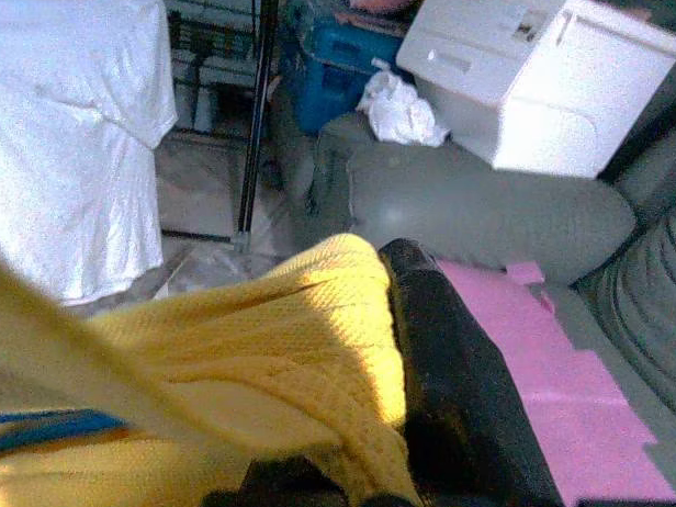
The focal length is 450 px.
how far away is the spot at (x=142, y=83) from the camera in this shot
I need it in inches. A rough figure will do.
33
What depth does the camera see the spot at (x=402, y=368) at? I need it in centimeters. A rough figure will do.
6
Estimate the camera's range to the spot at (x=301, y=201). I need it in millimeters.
1124
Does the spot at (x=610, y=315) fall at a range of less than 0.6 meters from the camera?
no
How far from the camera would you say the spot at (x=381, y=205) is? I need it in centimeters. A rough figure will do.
74
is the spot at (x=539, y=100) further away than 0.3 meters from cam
yes
